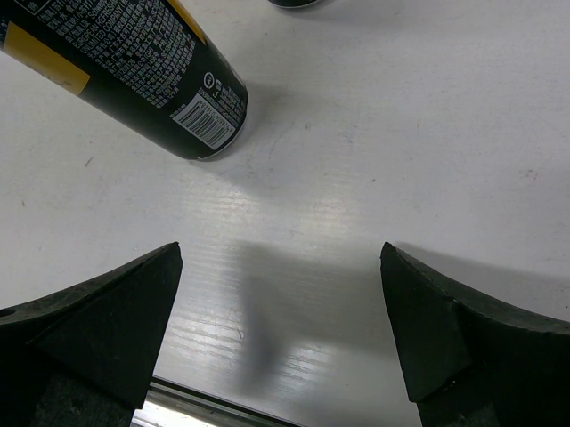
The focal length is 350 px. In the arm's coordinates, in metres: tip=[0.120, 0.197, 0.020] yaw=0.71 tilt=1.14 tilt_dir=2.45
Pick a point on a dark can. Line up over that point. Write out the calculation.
Dark can: pixel (137, 58)
Where the gripper would land: (294, 259)
Offset right in the picture ≈ -0.033 m
Offset up in the picture ≈ 0.065 m
Picture right, in the arm's axes = (cos(yaw), sin(yaw)) = (cos(0.71), sin(0.71)) = (0.758, 0.652)
Picture up, in the arm's axes = (-sin(yaw), cos(yaw)) = (-0.652, 0.758)
Move = offset right · picture right + offset up · picture up = -0.033 · (0.758, 0.652) + 0.065 · (-0.652, 0.758) = (-0.067, 0.028) m
Target = tip + move = (0.120, 0.197) + (-0.067, 0.028) = (0.053, 0.225) m
Distance to move = √((-0.067)² + 0.028²) = 0.073 m
Lined up to begin with (within 0.02 m)? 0.073 ≥ 0.02, so no
